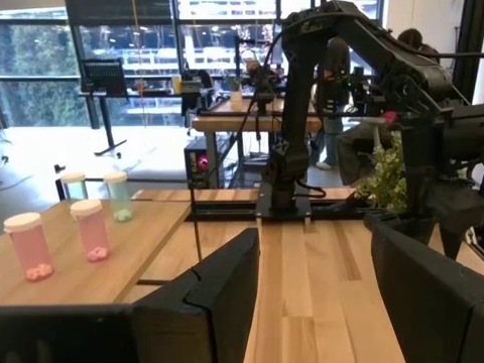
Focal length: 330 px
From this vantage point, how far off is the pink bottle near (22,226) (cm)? Close to 28.6 cm.
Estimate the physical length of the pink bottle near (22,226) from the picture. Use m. Best guess, 0.064 m.
